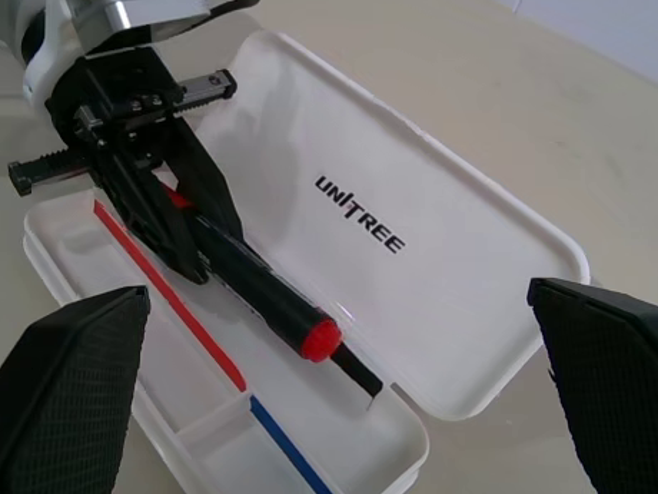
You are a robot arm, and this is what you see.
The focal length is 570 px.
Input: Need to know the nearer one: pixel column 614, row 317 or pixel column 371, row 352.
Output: Pixel column 614, row 317
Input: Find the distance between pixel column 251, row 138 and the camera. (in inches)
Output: About 11.8 inches
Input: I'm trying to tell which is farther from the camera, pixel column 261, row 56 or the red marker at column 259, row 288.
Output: Pixel column 261, row 56
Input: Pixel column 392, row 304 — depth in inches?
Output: About 10.4 inches
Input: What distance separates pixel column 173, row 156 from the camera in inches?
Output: About 10.4 inches
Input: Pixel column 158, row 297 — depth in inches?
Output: About 10.5 inches
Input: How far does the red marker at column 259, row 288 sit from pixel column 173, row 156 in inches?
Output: About 3.1 inches
